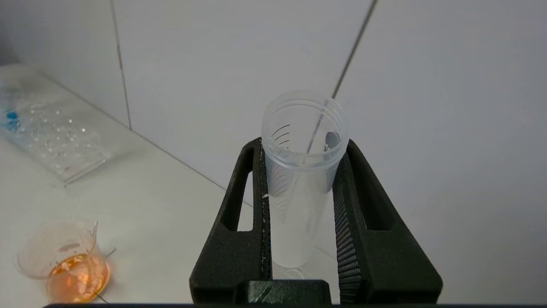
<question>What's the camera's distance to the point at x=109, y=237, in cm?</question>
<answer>approx. 45.7 centimeters</answer>
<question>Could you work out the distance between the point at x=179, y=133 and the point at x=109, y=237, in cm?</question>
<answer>approx. 22.1 centimeters</answer>
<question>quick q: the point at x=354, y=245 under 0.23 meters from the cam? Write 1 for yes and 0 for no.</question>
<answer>1</answer>
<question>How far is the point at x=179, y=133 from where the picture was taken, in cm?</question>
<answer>approx. 55.5 centimeters</answer>
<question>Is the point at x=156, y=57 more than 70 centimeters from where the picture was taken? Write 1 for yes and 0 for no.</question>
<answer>0</answer>
